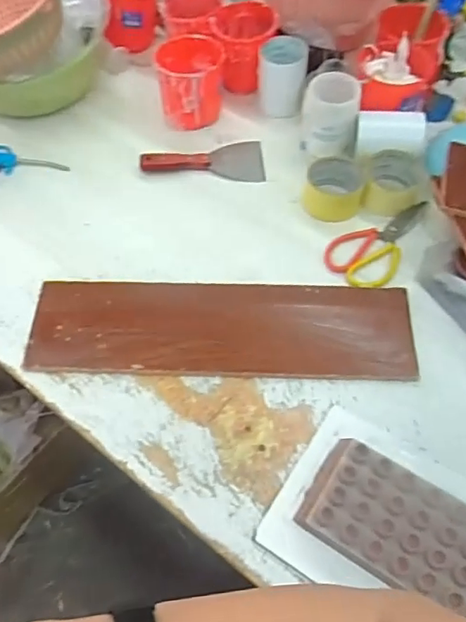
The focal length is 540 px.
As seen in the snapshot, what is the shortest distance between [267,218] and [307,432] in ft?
1.192

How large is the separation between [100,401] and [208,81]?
0.568 metres

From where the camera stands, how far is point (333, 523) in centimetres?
58.7

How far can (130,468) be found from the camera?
65.7 cm

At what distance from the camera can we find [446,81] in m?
1.073

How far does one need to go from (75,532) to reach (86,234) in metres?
0.911

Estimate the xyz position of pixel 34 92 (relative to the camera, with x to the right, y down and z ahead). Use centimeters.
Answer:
(-36.1, -39.1, 98.2)

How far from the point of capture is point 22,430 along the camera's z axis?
54.82 inches

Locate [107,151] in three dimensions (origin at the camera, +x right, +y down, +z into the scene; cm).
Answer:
(-22.9, -28.3, 97.9)

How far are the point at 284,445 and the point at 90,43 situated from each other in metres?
0.787

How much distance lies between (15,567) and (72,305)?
90.5 centimetres

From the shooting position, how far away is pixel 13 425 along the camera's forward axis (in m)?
1.395

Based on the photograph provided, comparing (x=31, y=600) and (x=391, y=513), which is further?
(x=31, y=600)

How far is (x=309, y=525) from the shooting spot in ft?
1.961

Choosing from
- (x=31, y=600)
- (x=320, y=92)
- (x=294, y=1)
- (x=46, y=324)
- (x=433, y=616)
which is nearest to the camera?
(x=433, y=616)

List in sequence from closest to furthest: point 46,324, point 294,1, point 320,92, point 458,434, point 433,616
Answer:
point 433,616 → point 458,434 → point 46,324 → point 320,92 → point 294,1

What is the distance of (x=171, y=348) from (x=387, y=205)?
42.1cm

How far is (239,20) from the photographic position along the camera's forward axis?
104.2 centimetres

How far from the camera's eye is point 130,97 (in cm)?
105.2

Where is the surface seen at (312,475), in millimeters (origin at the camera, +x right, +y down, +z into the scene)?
(95, 200, 652)

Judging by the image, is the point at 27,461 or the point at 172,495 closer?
the point at 172,495

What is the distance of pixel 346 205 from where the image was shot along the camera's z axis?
0.861 meters

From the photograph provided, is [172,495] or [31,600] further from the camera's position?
[31,600]
